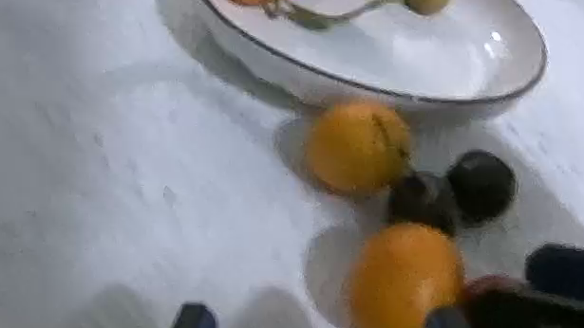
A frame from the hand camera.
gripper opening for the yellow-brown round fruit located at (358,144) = 4 centimetres
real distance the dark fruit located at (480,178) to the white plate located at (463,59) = 11 centimetres
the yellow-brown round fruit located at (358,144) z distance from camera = 19 centimetres
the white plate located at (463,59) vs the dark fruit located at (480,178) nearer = the dark fruit
